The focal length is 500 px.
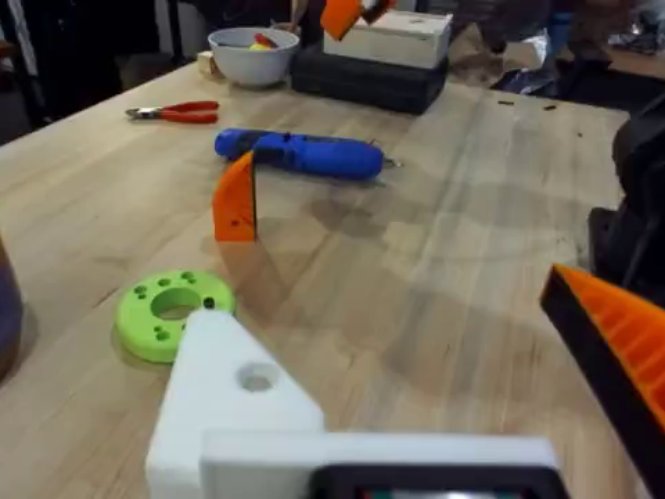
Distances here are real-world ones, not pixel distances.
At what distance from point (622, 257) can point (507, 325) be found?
0.420 ft

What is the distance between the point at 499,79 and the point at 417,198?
115.5 centimetres

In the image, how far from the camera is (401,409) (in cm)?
34.4

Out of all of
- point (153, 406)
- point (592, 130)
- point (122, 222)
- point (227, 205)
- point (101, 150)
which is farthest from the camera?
point (592, 130)

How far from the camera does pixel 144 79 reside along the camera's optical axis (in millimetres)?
2357

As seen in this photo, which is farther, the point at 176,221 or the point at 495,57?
the point at 495,57

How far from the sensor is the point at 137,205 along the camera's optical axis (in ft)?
1.751

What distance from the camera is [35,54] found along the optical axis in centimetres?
254.3

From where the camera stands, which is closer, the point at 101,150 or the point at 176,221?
the point at 176,221

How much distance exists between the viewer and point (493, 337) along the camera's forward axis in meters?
0.406

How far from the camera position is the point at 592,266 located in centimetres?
48.7

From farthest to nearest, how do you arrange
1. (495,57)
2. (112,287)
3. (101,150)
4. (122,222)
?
1. (495,57)
2. (101,150)
3. (122,222)
4. (112,287)

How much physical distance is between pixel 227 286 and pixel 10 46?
4.508ft

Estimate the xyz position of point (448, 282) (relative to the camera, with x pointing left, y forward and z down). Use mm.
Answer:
(-104, 459, 29)

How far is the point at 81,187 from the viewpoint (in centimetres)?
55.7

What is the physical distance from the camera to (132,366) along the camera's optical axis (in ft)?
1.171

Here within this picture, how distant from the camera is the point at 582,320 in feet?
0.569

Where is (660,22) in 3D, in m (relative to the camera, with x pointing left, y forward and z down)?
(-1.040, 1.645, -0.720)

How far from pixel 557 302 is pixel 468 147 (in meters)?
0.560

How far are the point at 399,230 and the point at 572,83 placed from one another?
145.5 cm

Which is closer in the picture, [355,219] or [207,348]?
[207,348]

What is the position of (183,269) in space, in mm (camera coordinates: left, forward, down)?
(134, 450, 18)

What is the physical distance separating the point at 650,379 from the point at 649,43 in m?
1.884
